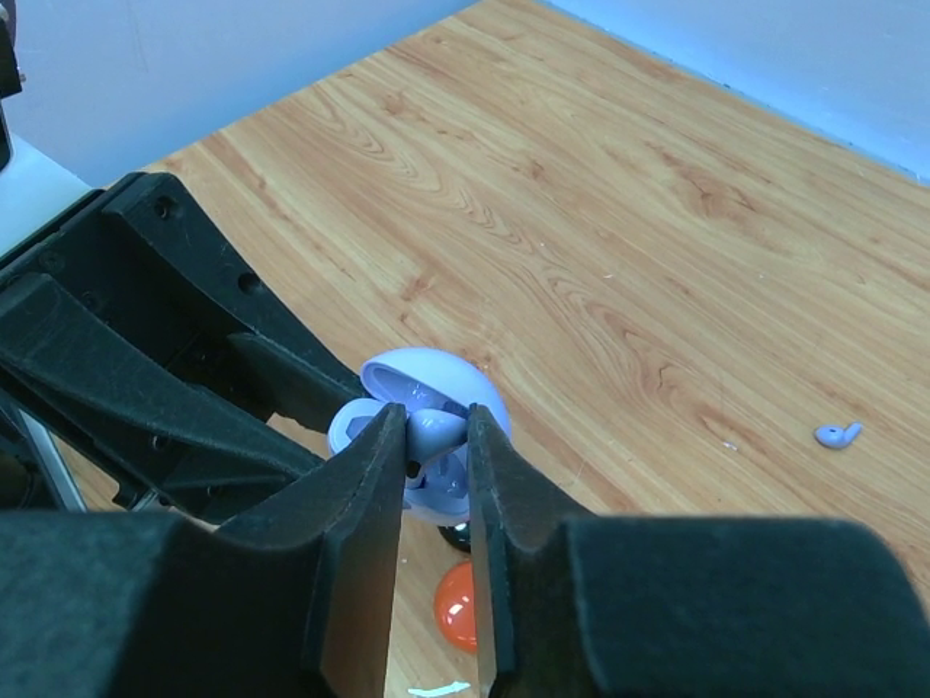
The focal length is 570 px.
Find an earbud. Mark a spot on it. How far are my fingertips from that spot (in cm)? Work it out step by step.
Where the fingertips would meet: at (436, 420), depth ≈ 14.9 cm
Earbud: at (834, 436), depth ≈ 37.4 cm
Ahead = object depth - fingertip depth = 37.4 - 14.9 = 22.5 cm
Right of the fingertips ≈ 25.7 cm
Down from the fingertips ≈ 4.2 cm
Total distance = sqrt(ahead^2 + right^2 + down^2) = sqrt(22.5^2 + 25.7^2 + 4.2^2) = 34.4 cm
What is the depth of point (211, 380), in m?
0.197
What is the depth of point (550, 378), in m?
0.419
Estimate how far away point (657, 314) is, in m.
0.448
